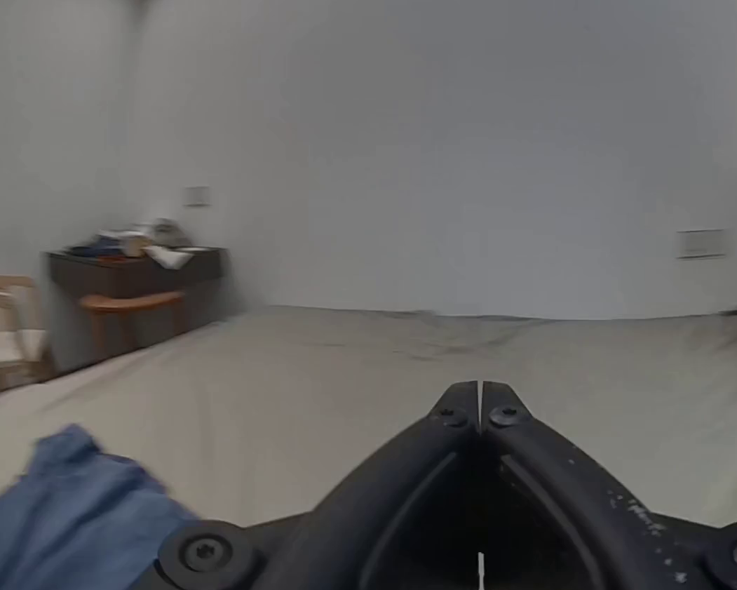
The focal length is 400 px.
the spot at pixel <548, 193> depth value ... 120 centimetres.
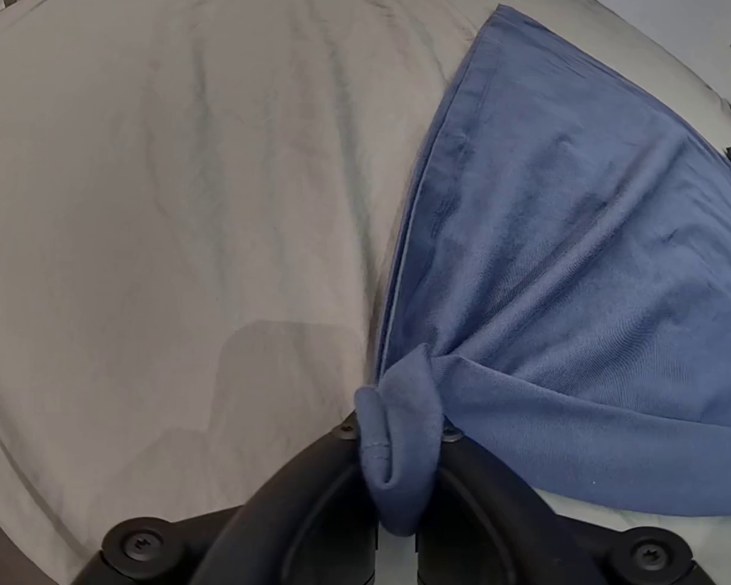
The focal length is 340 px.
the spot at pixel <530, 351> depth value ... 13 centimetres.
